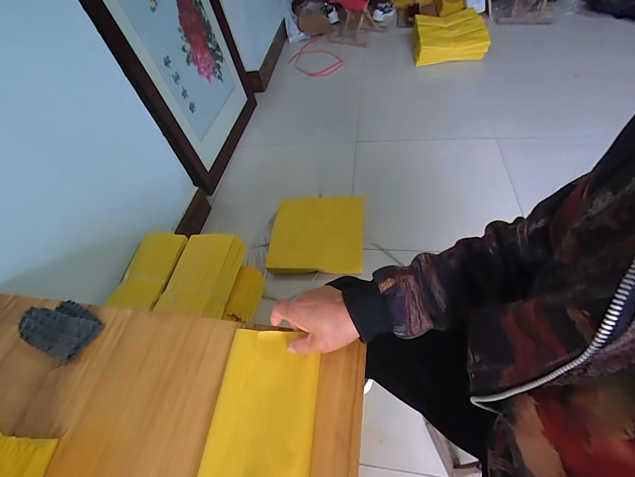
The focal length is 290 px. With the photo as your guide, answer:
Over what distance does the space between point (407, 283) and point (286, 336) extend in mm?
177

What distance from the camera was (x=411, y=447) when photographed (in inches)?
26.51

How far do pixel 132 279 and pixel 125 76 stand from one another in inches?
21.18

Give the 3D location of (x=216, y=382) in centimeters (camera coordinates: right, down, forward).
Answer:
(-13.2, 18.8, 38.5)

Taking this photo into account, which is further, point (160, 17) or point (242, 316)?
point (160, 17)

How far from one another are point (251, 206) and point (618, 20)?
2.28 metres

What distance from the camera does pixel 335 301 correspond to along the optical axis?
34.6 cm

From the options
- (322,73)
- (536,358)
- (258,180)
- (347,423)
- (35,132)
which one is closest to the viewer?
(536,358)

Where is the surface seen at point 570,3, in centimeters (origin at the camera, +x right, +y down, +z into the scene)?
(155.0, -144.0, 180.5)

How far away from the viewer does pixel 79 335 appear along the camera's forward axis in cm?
42.3

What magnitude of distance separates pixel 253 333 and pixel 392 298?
194 millimetres

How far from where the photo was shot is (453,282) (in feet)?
1.05

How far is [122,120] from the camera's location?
2.832 feet

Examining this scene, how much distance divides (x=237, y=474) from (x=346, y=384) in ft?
0.48

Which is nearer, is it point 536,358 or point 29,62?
point 536,358

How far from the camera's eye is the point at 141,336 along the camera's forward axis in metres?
0.42

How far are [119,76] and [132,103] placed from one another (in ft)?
0.24

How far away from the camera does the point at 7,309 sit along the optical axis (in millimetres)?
481

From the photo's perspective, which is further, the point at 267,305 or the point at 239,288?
the point at 267,305

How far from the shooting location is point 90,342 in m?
0.44

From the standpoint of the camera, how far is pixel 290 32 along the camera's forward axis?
1.81m

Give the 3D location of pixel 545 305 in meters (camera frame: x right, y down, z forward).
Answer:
(0.154, 0.045, 0.199)

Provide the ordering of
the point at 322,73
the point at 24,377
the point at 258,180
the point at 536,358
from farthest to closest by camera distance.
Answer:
the point at 322,73 → the point at 258,180 → the point at 24,377 → the point at 536,358
